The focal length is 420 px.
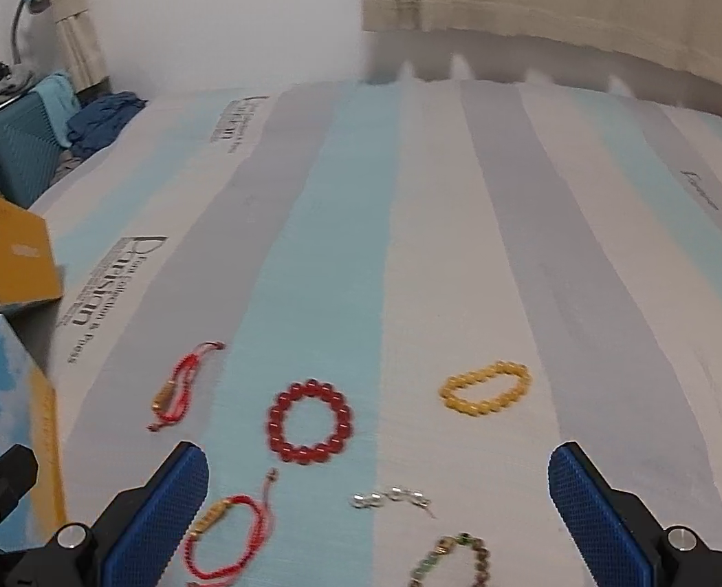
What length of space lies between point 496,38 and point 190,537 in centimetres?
122.6

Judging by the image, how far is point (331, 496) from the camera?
280 millimetres

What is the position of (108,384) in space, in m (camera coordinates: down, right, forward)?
(0.086, -0.257, 0.368)

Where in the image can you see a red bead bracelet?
(311, 421)

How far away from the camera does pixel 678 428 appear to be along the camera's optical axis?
0.932 feet

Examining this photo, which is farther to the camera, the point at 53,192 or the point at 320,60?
the point at 320,60

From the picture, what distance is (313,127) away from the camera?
0.85m

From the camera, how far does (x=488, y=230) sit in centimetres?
53.9

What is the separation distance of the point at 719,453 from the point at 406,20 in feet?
3.30

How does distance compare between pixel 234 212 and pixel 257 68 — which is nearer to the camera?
pixel 234 212

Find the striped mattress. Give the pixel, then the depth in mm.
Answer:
(612,268), 463 mm

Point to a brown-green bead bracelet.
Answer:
(447, 583)

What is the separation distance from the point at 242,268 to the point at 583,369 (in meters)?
0.40

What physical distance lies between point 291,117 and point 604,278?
742mm

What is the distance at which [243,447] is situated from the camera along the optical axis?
31.4 centimetres

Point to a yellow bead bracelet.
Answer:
(484, 388)

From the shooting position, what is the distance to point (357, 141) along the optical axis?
0.78 metres

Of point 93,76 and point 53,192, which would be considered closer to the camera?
point 53,192

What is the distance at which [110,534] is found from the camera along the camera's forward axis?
64mm

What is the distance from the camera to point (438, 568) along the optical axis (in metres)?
0.23

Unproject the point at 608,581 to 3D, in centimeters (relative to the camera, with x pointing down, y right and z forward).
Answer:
(6.0, 5.2, 6.2)
